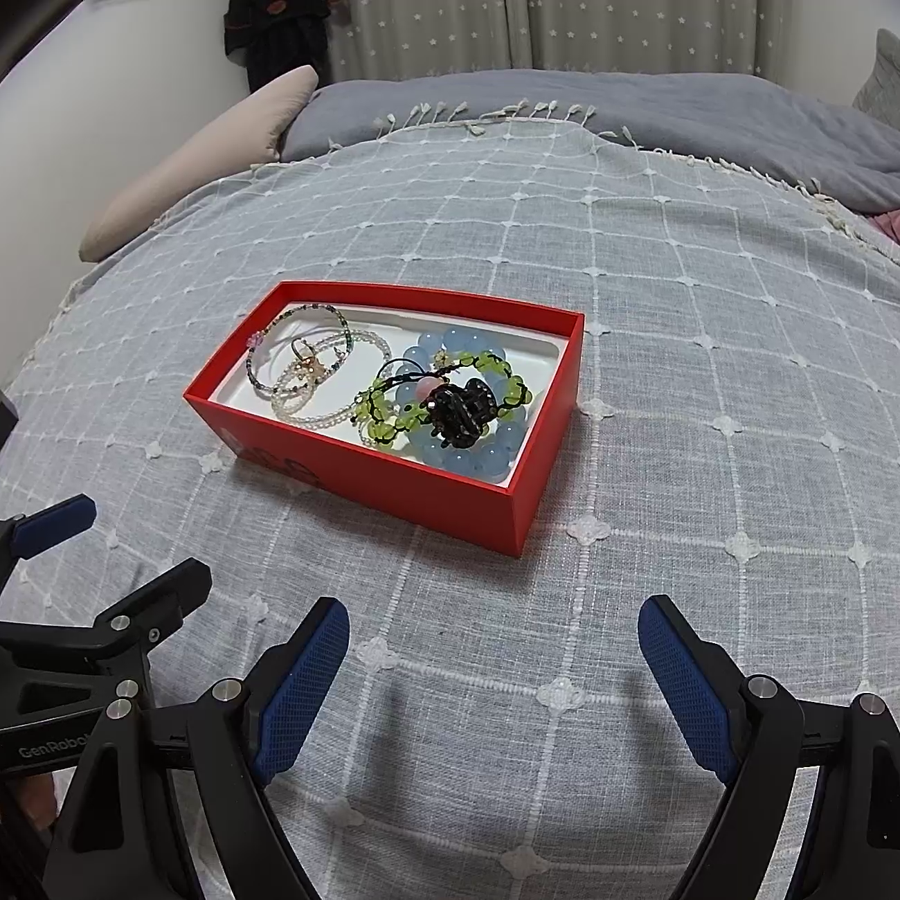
Is the dark charm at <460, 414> small enough across to fit between gripper fingers set to 5 centimetres?
yep
Work out the camera-relative left/right, up/down and forward/back move that takes the dark charm at <460, 414> to the spot where the red box at <483, 514> is.
right 0.8 centimetres, then down 3.4 centimetres, then forward 0.6 centimetres
